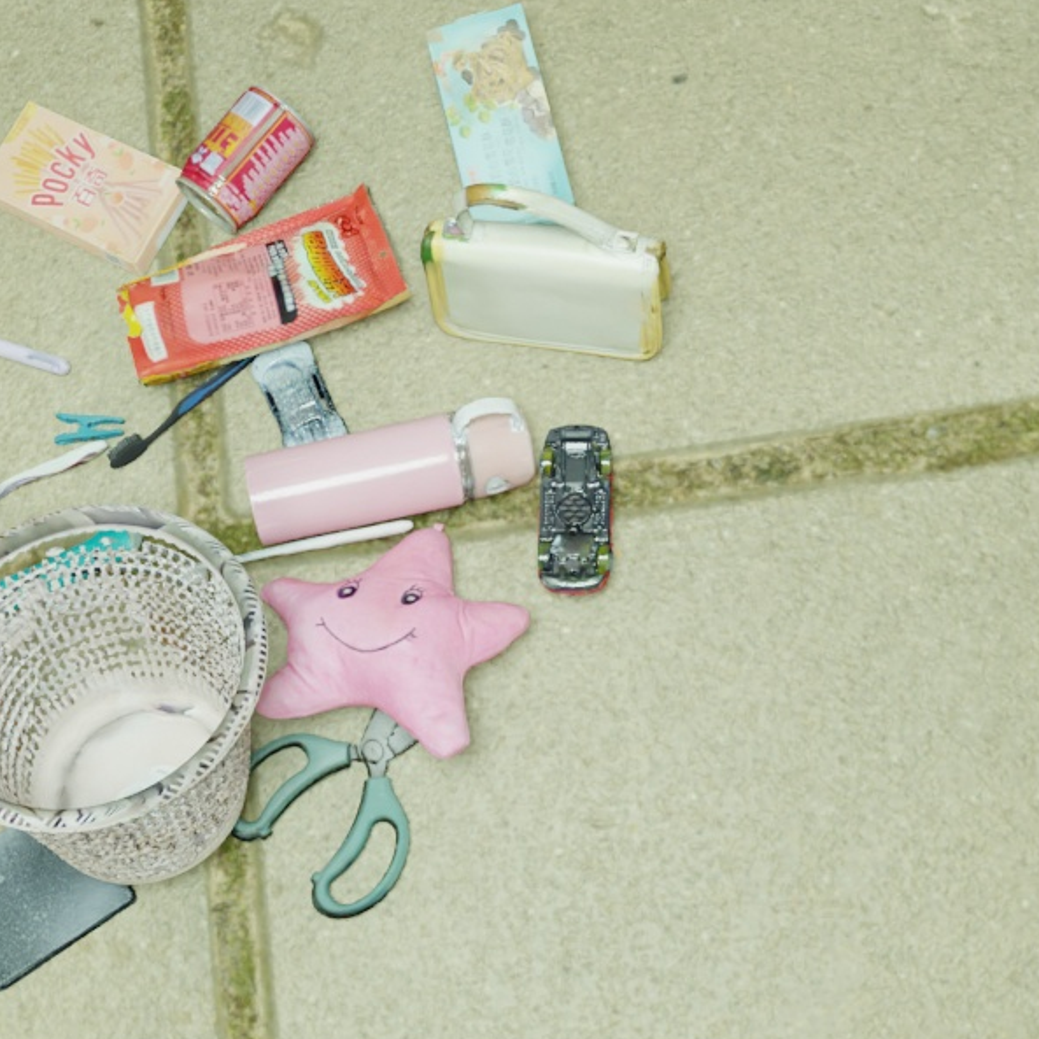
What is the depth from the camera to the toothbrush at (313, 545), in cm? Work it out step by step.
Edges: (234, 557), (414, 524)
True size across the view ≈ 13.1 cm
Apparent size = √((414 − 234)² + (557 − 524)²) = 183 px
Focal length ≈ 1610 px
Distance from the camera = focal length × true size / apparent size = 1610 × 13.1 / 183 = 115.3 cm
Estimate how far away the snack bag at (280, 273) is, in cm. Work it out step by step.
Edges: (128, 346), (389, 239)
True size across the view ≈ 20.8 cm
Apparent size = √((389 − 128)² + (346 − 239)²) = 282 px
Distance from the camera = focal length × true size / apparent size = 1610 × 20.8 / 282 = 118.8 cm
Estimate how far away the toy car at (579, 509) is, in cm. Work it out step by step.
Edges: (577, 424), (574, 593)
True size across the view ≈ 11.6 cm
Apparent size = √((577 − 574)² + (593 − 424)²) = 169 px
Distance from the camera = focal length × true size / apparent size = 1610 × 11.6 / 169 = 110.5 cm
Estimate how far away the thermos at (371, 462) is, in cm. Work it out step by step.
Edges: (250, 507), (532, 438)
True size across the view ≈ 20.2 cm
Apparent size = √((532 − 250)² + (507 − 438)²) = 290 px
Distance from the camera = focal length × true size / apparent size = 1610 × 20.2 / 290 = 112.1 cm
